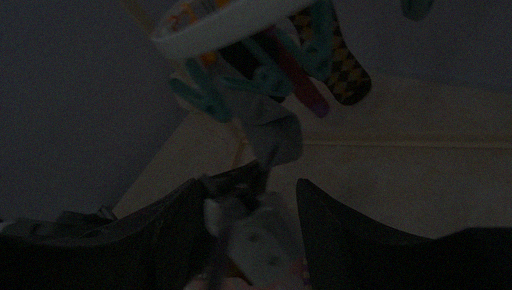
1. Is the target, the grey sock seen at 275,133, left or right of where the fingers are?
right
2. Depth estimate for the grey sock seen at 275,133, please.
around 31.1cm
